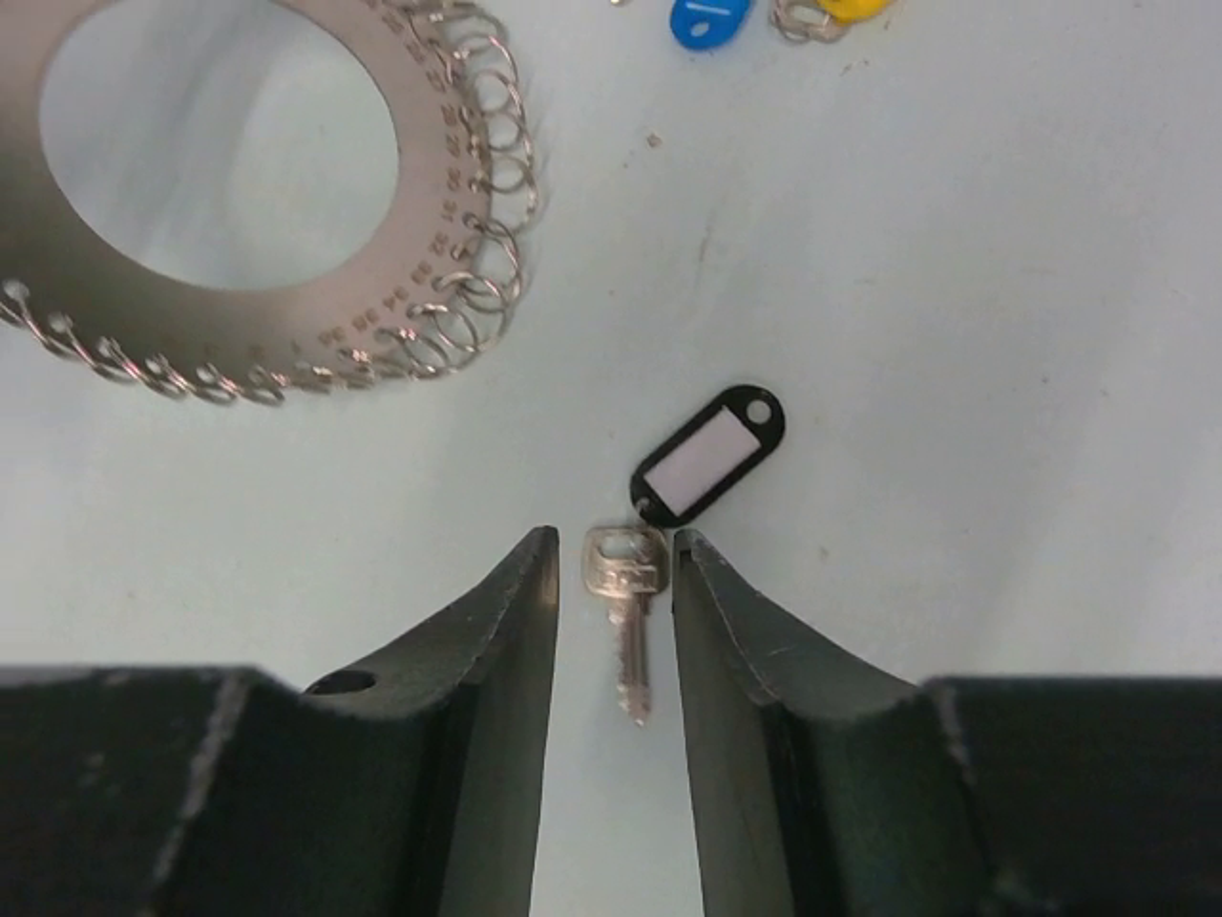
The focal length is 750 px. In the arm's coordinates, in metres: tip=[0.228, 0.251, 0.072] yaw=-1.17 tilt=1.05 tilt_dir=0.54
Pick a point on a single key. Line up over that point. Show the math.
Single key: at (625, 619)
Where the gripper would land: (662, 554)
Gap right in the picture ≈ -0.011 m
Gap up in the picture ≈ -0.017 m
Picture right, in the arm's axes = (cos(yaw), sin(yaw)) = (cos(-1.17), sin(-1.17)) = (0.390, -0.921)
Picture up, in the arm's axes = (-sin(yaw), cos(yaw)) = (0.921, 0.390)
Move = gap right × picture right + gap up × picture up = -0.011 × (0.390, -0.921) + (-0.017) × (0.921, 0.390) = (-0.020, 0.004) m
New position = tip + move = (0.228, 0.251) + (-0.020, 0.004) = (0.208, 0.255) m
Length of the move = √((-0.020)² + 0.004²) = 0.02040 m
Lined up already (within 0.02 m)? 0.02040 ≥ 0.02, so no
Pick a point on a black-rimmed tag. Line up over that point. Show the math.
Black-rimmed tag: at (701, 461)
Where the gripper would land: (662, 554)
Gap right in the picture ≈ 0.011 m
Gap up in the picture ≈ 0.025 m
Picture right, in the arm's axes = (cos(yaw), sin(yaw)) = (cos(-1.17), sin(-1.17)) = (0.390, -0.921)
Picture up, in the arm's axes = (-sin(yaw), cos(yaw)) = (0.921, 0.390)
Move = gap right × picture right + gap up × picture up = 0.011 × (0.390, -0.921) + 0.025 × (0.921, 0.390) = (0.027, 0.000) m
New position = tip + move = (0.228, 0.251) + (0.027, 0.000) = (0.255, 0.251) m
Length of the move = √(0.027² + 0.000²) = 0.027 m
Lined up already (within 0.02 m)? 0.027 ≥ 0.02, so no
